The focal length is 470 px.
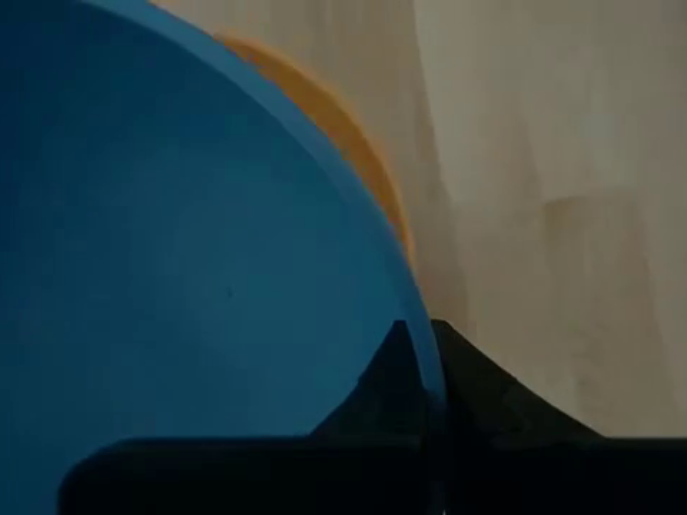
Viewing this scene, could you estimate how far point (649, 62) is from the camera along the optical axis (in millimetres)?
211

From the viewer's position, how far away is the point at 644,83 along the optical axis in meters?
0.211

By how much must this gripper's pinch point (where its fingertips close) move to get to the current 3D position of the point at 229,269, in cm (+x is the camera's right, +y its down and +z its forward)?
(-5.2, -1.7, 2.4)

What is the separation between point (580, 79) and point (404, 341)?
0.634 ft

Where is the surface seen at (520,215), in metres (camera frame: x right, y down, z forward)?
(0.085, -0.020, 0.216)

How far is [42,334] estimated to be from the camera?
14.3 cm

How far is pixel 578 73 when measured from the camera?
8.50 inches

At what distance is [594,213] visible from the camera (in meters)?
0.210

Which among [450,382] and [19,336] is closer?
[450,382]

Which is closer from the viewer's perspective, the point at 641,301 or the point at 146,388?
the point at 146,388

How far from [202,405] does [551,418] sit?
0.361 feet

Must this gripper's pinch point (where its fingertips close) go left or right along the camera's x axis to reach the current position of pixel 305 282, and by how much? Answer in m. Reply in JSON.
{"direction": "left", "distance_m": 0.030}

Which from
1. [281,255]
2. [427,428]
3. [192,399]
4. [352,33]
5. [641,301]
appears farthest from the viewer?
[352,33]

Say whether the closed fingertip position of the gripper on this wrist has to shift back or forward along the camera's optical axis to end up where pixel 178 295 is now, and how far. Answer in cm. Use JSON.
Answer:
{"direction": "forward", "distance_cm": 3.1}

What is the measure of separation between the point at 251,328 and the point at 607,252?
0.559 feet

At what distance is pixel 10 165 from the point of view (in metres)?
0.128

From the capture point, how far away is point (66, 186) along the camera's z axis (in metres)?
0.132

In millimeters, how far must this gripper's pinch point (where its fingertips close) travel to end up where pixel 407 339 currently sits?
18

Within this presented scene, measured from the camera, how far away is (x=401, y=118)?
0.227 m

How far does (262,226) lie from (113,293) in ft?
0.176

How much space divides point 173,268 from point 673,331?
0.215 meters

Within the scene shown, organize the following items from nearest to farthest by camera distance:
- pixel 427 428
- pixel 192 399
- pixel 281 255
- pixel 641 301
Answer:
pixel 427 428, pixel 281 255, pixel 192 399, pixel 641 301

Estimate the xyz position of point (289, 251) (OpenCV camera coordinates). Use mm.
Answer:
(-13, -2, 120)

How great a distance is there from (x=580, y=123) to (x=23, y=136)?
0.713 ft

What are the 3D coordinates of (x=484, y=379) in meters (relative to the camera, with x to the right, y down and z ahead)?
(0.022, 0.019, 0.072)

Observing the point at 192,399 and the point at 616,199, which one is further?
the point at 616,199

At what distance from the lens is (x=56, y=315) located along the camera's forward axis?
14.3cm
